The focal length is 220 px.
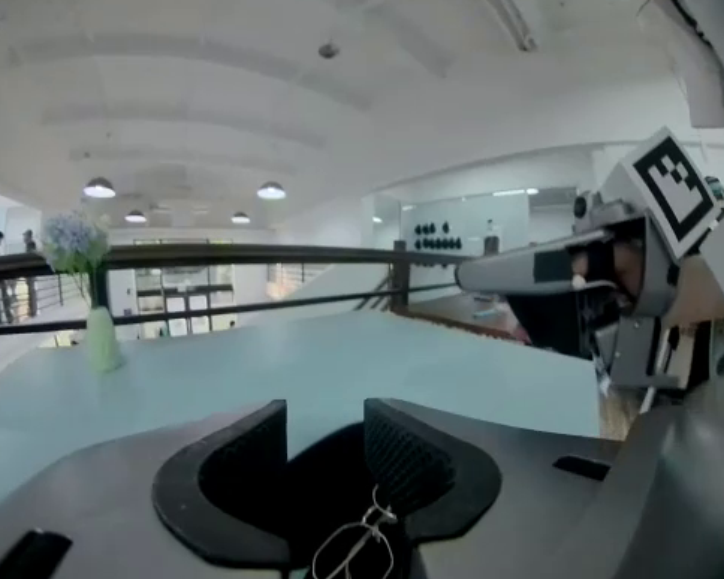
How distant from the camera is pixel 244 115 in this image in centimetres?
276.9

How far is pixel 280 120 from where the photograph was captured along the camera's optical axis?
307.6 cm

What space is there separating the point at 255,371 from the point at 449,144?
125.32 inches

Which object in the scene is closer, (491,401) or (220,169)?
(491,401)

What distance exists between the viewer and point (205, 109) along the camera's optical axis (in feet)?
7.81

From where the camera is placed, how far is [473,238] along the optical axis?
4.11m

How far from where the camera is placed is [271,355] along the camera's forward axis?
0.46 meters

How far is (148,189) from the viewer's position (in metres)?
3.57

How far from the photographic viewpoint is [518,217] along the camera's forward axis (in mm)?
3431

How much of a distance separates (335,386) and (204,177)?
19.025 ft

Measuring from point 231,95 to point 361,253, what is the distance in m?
3.39

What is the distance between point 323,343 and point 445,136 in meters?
3.08

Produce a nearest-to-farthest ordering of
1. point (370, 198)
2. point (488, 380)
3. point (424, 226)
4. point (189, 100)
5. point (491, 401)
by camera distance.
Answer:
point (491, 401), point (488, 380), point (189, 100), point (370, 198), point (424, 226)

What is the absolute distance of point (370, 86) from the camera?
2571 mm

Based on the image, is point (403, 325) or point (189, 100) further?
point (189, 100)

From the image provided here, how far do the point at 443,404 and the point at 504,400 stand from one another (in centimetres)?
10.9

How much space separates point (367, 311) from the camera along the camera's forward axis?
3.053ft

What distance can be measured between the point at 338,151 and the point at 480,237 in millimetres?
3074

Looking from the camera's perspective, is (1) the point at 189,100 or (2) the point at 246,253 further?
(1) the point at 189,100

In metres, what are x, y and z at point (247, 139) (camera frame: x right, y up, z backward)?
(-2.003, 2.787, -3.356)

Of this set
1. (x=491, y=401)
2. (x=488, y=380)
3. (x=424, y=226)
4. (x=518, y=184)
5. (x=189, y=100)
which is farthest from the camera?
(x=424, y=226)

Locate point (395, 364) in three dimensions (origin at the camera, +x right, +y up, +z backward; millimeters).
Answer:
(72, -155, -462)

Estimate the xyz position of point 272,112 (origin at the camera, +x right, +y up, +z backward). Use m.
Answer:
(-1.310, 2.837, -2.868)
